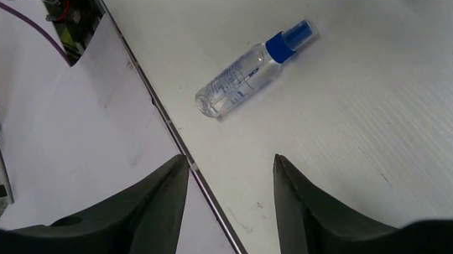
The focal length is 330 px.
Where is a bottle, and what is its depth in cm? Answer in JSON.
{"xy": [257, 67], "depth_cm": 28.5}
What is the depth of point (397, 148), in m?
0.243
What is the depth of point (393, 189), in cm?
24.6
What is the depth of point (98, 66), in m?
0.471
